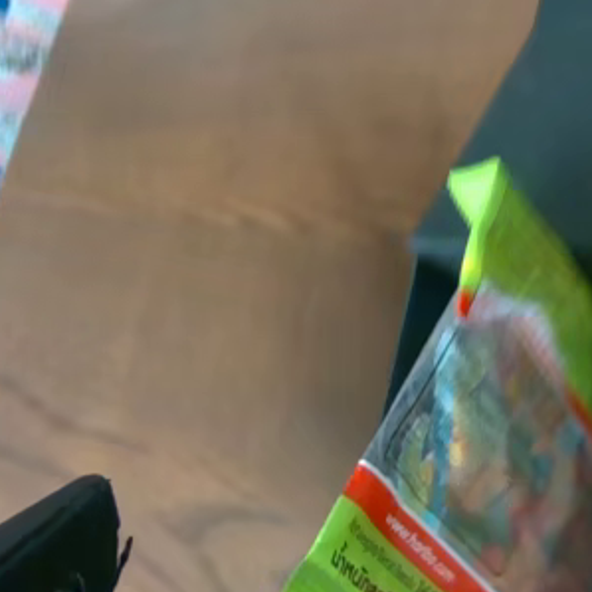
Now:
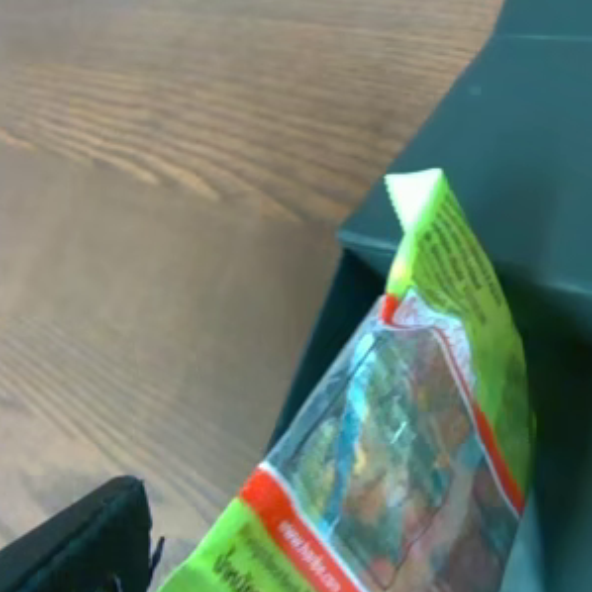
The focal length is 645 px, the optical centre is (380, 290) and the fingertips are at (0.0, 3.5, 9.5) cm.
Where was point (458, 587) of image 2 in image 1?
[574, 569]
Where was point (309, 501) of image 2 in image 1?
[412, 495]
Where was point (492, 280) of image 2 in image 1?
[567, 262]
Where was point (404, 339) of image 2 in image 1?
[483, 331]
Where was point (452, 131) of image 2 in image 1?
[507, 125]
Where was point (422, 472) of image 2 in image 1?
[521, 458]
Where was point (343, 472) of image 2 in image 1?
[440, 464]
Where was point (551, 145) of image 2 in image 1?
out of view
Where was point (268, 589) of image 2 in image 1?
[384, 580]
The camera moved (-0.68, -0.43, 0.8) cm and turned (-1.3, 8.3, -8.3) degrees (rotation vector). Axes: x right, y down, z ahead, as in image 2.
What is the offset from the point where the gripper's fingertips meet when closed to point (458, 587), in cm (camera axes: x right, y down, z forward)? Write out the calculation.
Same point in image 1: (574, 569)
Lens distortion: small
Corrected for the turn = (574, 569) rotated by (1.3, -8.3, 8.3) degrees = (436, 562)
Shift in y = 562 - 587 = -25 px
Pixels from centre = 562 - 290 = 272 px
Depth = (focal length · move down - pixels from centre · move ahead) / shift = (645 · (-0.43) - 272 · 0.8) / (-25) = (-277.35 - 217.6) / (-25) = -494.95 / (-25) = 19.8 cm
Right of the camera = (x - centre x) · depth / focal length = (458 - 380) · 19.8 / 645 = 2.4 cm
Down from the camera = (y - centre y) · depth / focal length = (587 - 290) · 19.8 / 645 = 9.1 cm
Offset = (right, down, depth) - fingertips = (2.4, 9.1, 19.8) - (0.0, 3.5, 9.5) = (2.4, 5.6, 10.3) cm
Is that point where the fingertips would close? no
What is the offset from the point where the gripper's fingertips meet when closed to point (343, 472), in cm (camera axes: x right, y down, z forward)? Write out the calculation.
Same point in image 1: (440, 464)
Lens distortion: small
Corrected for the turn = (440, 464) rotated by (1.3, -8.3, 8.3) degrees = (322, 448)
Shift in y = 448 - 472 = -24 px
Pixels from centre = 448 - 290 = 158 px
Depth = (focal length · move down - pixels from centre · move ahead) / shift = (645 · (-0.43) - 158 · 0.8) / (-24) = (-277.35 - 126.4) / (-24) = -403.75 / (-24) = 16.8 cm
Right of the camera = (x - centre x) · depth / focal length = (343 - 380) · 16.8 / 645 = -1.0 cm
Down from the camera = (y - centre y) · depth / focal length = (472 - 290) · 16.8 / 645 = 4.7 cm
Offset = (right, down, depth) - fingertips = (-1.0, 4.7, 16.8) - (0.0, 3.5, 9.5) = (-1.0, 1.2, 7.3) cm
Is that point where the fingertips would close? no
